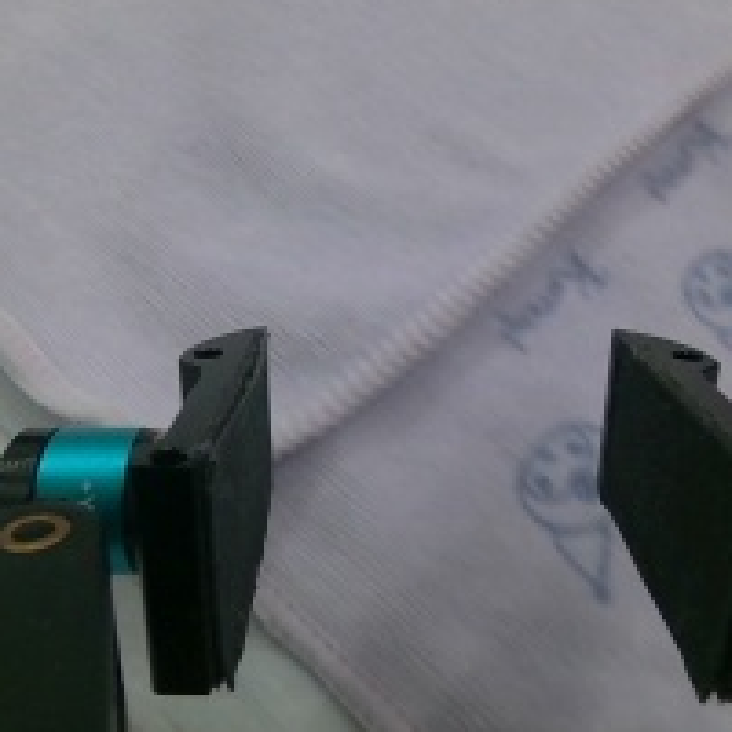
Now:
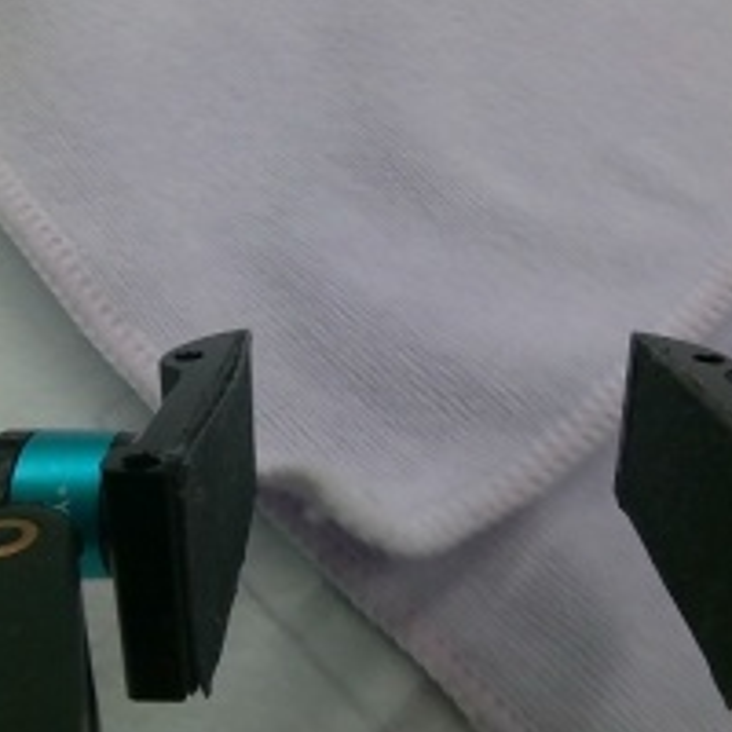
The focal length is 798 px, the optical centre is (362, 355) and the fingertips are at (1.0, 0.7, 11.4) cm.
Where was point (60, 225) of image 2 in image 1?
out of view
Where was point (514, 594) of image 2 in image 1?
[309, 514]
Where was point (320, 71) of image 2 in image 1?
[177, 73]
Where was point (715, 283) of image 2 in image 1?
[517, 236]
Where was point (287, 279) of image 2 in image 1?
[129, 254]
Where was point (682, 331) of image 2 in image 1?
[484, 281]
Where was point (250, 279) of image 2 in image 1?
[97, 255]
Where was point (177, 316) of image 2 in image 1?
[29, 286]
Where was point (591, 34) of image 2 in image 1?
[432, 26]
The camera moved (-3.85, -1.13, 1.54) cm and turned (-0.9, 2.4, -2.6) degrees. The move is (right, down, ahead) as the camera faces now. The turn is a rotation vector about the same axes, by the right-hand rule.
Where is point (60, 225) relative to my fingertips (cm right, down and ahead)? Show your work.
Match in image 1: out of view, so can't triangulate
Depth by eye: about 14.6 cm
Right of the camera = (x - centre x) * depth / focal length = (60 - 362) * 14.6 / 798 = -5.5 cm
Down from the camera = (y - centre y) * depth / focal length = (225 - 355) * 14.6 / 798 = -2.4 cm
From the fingertips = (right, down, depth) - fingertips = (-5.5, -2.4, 14.6) - (1.0, 0.7, 11.4) = (-6.5, -3.1, 3.2) cm
Would closing now pinch that exact spot? no
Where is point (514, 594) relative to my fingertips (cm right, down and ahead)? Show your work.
Match in image 1: (309, 514)
Lens distortion: small
Without the rotation = (309, 514) rotated by (0.9, -2.4, 2.6) degrees = (269, 498)
Shift in x = 269 - 514 = -245 px
Pixels from centre = 269 - 362 = -93 px
Depth = (focal length * move right - pixels from centre * move ahead) / shift = (798 * (-3.85) - (-93) * 1.54) / (-245) = (-3072.3 - (-143.22)) / (-245) = -2929.08 / (-245) = 12.0 cm
Right of the camera = (x - centre x) * depth / focal length = (514 - 362) * 12.0 / 798 = 2.3 cm
Down from the camera = (y - centre y) * depth / focal length = (594 - 355) * 12.0 / 798 = 3.6 cm
From the fingertips = (right, down, depth) - fingertips = (2.3, 3.6, 12.0) - (1.0, 0.7, 11.4) = (1.3, 2.9, 0.6) cm
Would closing now pinch that exact spot? no
